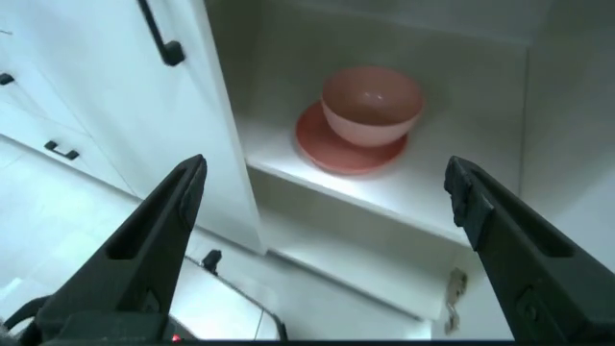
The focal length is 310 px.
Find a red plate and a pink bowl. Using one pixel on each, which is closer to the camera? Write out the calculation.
Red plate: pixel (347, 149), depth ≈ 44.2 cm
Pink bowl: pixel (371, 104), depth ≈ 48.7 cm
Comparison: 44.2 < 48.7
Closer: red plate
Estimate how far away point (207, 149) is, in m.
0.453
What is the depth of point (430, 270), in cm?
61.7
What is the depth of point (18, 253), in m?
0.837
